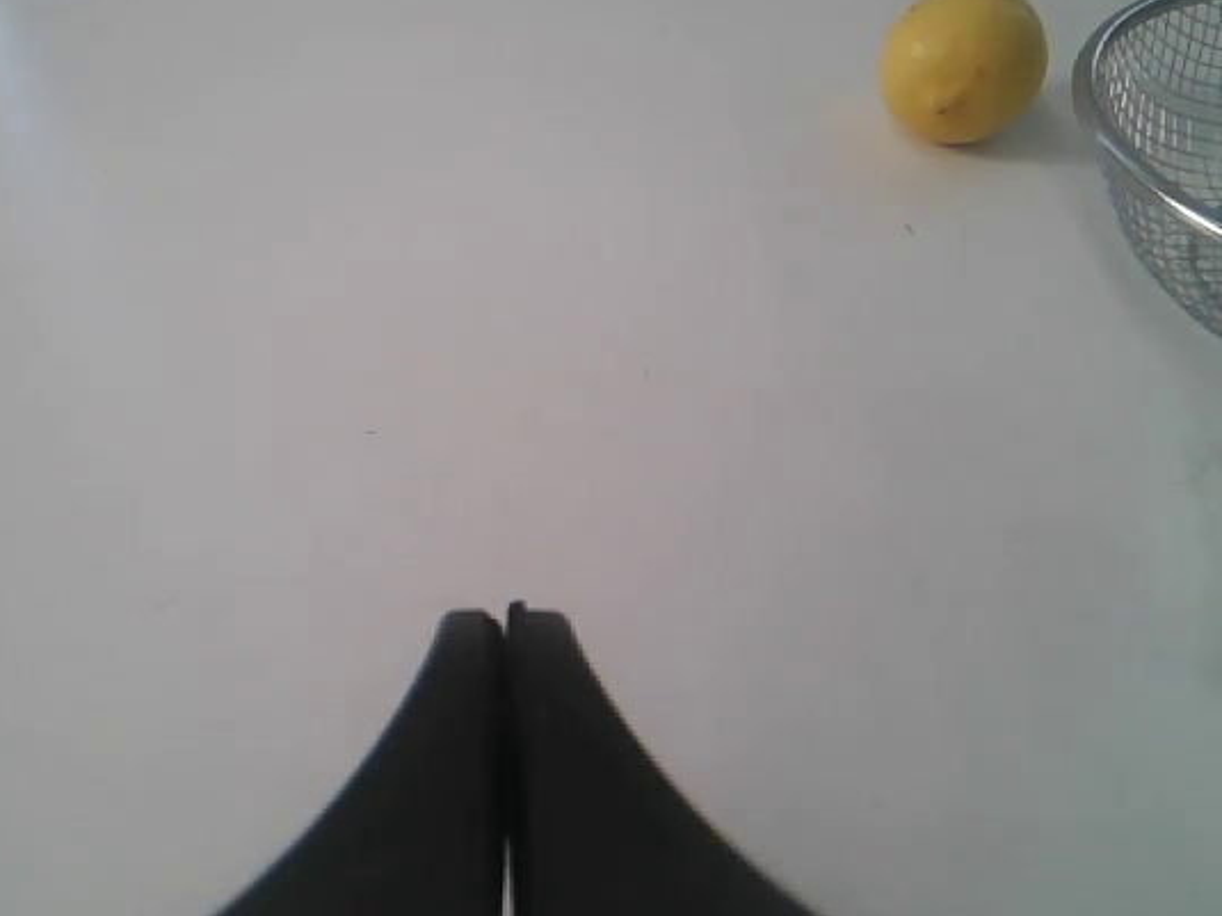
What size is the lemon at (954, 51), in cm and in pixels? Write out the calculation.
True size ≈ 5.1 cm
Edges: (912, 9), (1019, 115)
Size in the image = √((1019 − 912)² + (115 − 9)²) = 151 px
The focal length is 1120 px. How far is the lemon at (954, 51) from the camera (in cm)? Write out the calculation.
Depth = focal length × true size / size in the image = 1120 × 5.1 / 151 = 37.8 cm
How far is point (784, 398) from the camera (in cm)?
32.1
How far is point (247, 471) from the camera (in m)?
0.305
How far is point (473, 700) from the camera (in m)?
0.095
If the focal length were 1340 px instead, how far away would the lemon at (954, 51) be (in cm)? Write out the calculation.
Depth = focal length × true size / size in the image = 1340 × 5.1 / 151 = 45.3 cm
